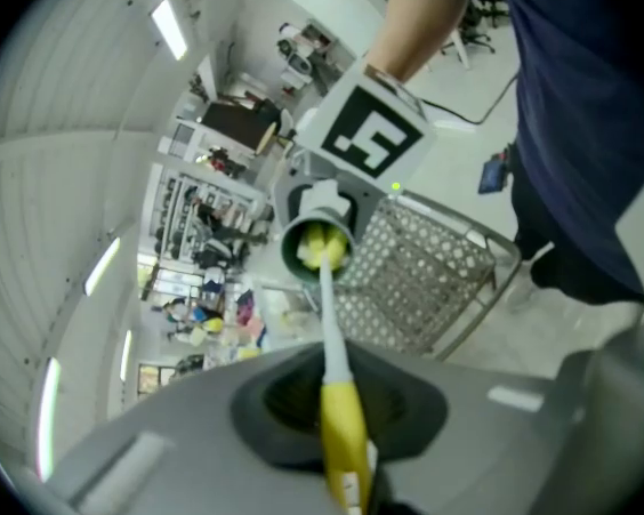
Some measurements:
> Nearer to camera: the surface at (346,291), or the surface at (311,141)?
The surface at (311,141).
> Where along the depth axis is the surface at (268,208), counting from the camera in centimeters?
279.5 cm.
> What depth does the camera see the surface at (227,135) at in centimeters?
412.4 cm.
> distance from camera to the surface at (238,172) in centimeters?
486.6 cm.
